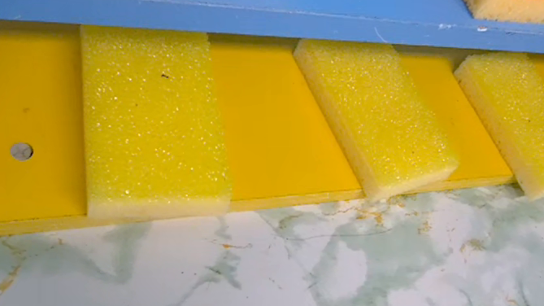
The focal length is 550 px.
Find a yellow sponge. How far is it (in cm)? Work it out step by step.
Pixel: (148, 78)
Edges: (84, 124), (222, 118)
Size in pixels = sqrt((222 - 84)^2 + (124 - 118)^2) = 138 px
Physical size: about 7.0 cm
Depth = focal length * physical size / size in pixels = 550 * 7.0 / 138 = 27.9 cm
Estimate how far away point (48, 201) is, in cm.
26.4
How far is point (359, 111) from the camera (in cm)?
35.2
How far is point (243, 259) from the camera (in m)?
0.304
